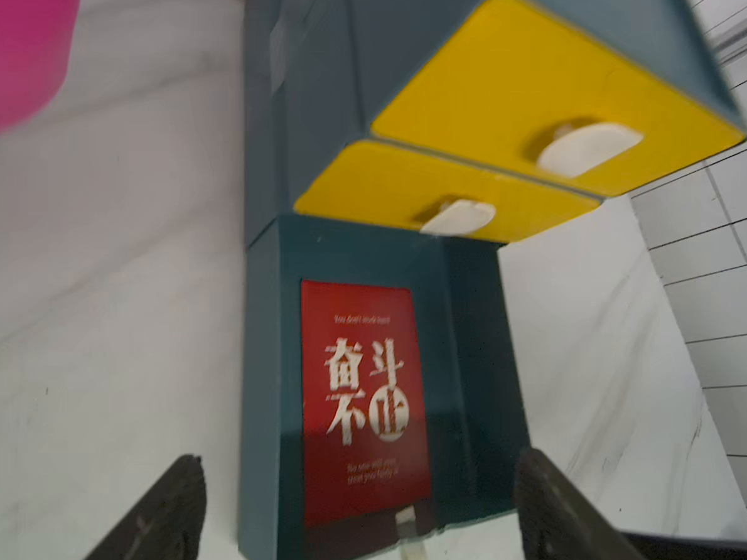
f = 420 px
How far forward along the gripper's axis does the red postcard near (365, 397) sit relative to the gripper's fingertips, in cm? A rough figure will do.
15 cm

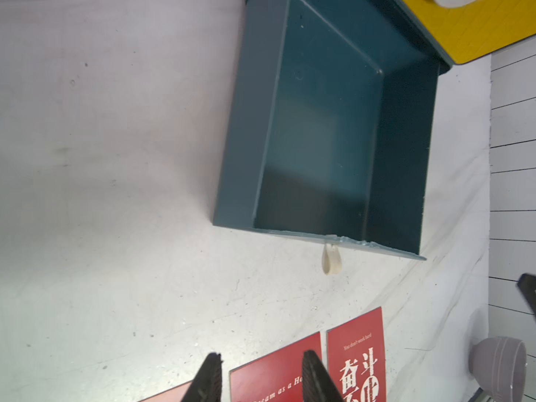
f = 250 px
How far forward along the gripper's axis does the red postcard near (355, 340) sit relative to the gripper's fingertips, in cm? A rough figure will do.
13 cm

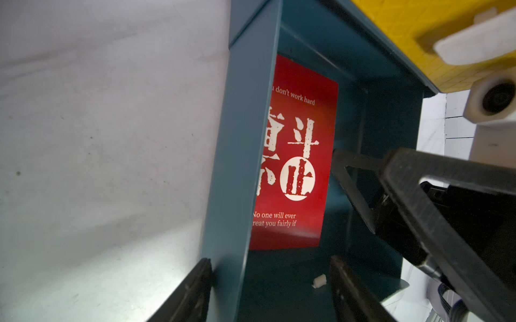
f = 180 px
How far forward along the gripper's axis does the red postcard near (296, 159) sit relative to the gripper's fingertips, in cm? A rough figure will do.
7 cm

